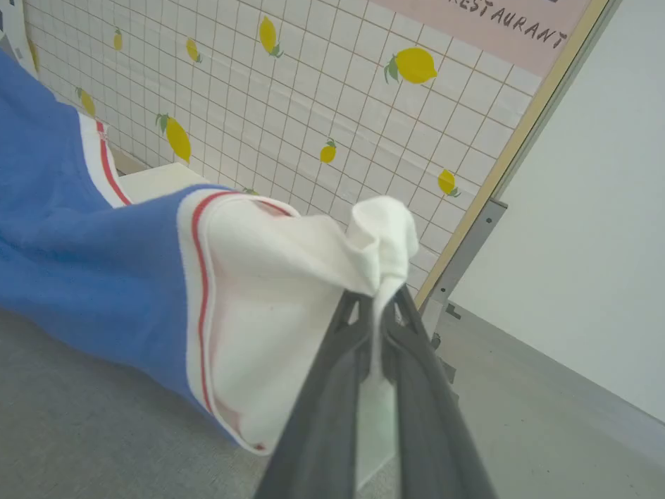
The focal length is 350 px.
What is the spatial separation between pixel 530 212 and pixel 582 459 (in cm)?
58.0

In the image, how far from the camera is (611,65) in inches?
20.42

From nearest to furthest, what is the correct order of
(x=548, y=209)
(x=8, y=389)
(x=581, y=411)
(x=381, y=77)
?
1. (x=8, y=389)
2. (x=381, y=77)
3. (x=548, y=209)
4. (x=581, y=411)

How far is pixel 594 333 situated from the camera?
2.330ft

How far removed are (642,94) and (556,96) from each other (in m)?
0.177

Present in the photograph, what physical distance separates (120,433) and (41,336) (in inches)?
3.67

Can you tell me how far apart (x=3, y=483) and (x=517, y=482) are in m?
0.794

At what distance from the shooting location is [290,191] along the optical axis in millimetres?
756

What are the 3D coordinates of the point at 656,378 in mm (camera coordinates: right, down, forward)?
(706, 284, 683)

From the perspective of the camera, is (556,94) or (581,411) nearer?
(556,94)

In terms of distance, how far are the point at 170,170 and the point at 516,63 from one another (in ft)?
2.510

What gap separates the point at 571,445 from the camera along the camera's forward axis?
0.751m

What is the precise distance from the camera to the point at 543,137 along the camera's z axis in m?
0.609

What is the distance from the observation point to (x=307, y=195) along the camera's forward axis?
2.424ft

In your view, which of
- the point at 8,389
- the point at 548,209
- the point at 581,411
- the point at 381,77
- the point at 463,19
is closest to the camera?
the point at 8,389

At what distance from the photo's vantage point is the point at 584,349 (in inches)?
29.05

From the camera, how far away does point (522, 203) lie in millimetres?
674

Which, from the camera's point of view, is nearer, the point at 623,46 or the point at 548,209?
the point at 623,46

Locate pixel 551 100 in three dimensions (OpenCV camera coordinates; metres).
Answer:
(0.321, -0.220, 0.478)

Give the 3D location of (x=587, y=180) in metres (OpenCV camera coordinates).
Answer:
(0.474, -0.130, 0.601)

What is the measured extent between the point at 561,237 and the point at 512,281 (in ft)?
0.471

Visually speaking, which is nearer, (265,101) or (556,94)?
(556,94)

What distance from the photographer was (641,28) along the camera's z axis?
0.482 m
